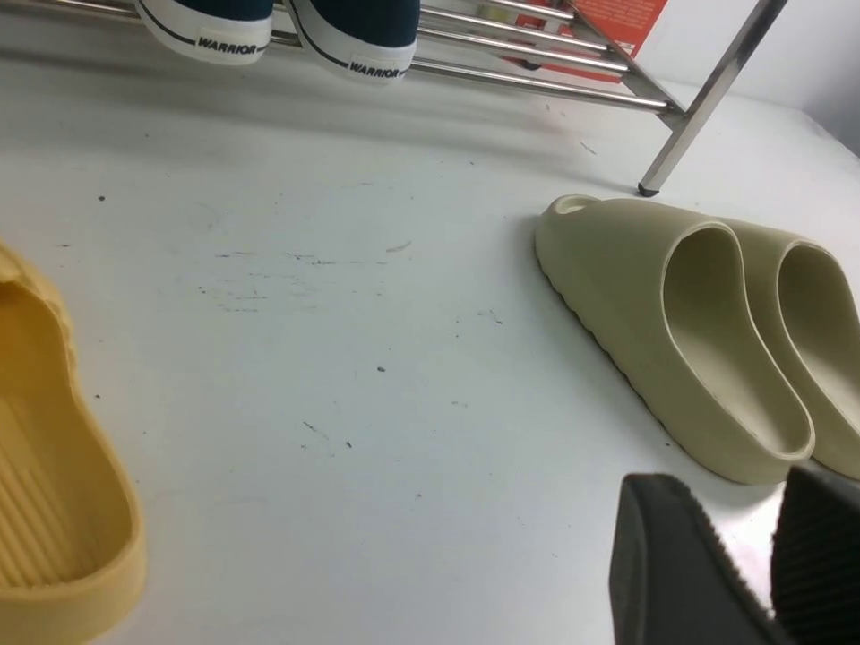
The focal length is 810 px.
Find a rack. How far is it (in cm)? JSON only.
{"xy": [544, 47], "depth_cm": 73.9}
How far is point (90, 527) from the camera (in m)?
0.282
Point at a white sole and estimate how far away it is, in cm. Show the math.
Location: (221, 41)
Edge pixels: (145, 24), (267, 43)
Size in the image = √((267 - 145)² + (43 - 24)²) = 123 px
Real size ≈ 6.4 cm
Depth = focal length × real size / size in the image = 810 × 6.4 / 123 = 42.1 cm
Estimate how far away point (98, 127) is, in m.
0.478
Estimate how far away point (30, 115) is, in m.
0.462
